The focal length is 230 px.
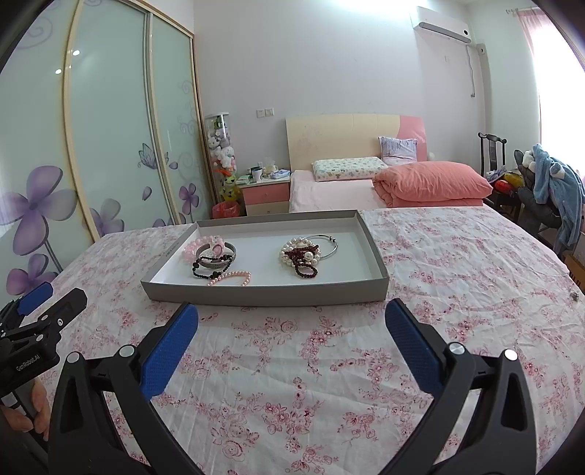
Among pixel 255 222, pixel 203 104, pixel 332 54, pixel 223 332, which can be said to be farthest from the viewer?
pixel 203 104

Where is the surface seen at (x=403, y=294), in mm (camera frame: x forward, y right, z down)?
(248, 136, 70)

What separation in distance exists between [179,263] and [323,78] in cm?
227.2

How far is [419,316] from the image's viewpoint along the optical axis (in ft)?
0.695

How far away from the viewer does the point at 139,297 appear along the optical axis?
11.33 inches

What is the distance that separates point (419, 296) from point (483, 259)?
0.168 meters

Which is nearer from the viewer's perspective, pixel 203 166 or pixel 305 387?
pixel 305 387

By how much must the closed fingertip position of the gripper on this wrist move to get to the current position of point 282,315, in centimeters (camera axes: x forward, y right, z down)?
(11.7, -1.2, 5.3)

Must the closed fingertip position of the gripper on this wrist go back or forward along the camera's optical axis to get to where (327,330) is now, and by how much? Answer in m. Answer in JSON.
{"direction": "forward", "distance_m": 0.092}

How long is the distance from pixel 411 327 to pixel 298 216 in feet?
1.176

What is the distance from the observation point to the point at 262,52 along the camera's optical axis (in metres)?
1.717

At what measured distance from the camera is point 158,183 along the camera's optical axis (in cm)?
142.0

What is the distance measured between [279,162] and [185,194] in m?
1.013

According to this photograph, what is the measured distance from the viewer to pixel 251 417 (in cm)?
13.9

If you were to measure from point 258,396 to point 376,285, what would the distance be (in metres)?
0.166

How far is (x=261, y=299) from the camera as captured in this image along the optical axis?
0.251 m

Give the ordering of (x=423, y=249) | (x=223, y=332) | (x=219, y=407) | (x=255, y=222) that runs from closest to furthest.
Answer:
(x=219, y=407) → (x=223, y=332) → (x=423, y=249) → (x=255, y=222)

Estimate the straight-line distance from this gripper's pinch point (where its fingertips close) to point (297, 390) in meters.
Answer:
0.101

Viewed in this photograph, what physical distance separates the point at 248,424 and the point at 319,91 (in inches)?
95.45

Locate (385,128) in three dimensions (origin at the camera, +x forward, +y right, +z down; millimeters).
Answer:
(1987, 956, -1115)

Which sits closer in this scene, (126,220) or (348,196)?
(126,220)

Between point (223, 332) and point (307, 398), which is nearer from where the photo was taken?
point (307, 398)

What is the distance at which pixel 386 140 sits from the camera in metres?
1.943

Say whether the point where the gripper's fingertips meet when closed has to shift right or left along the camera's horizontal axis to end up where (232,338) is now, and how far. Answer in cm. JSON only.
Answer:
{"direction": "left", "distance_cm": 6.5}

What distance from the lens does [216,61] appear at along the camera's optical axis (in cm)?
174.7

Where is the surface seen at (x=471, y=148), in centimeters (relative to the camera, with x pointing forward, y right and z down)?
(202.4, 228.2, -113.0)

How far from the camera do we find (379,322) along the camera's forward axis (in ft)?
0.713
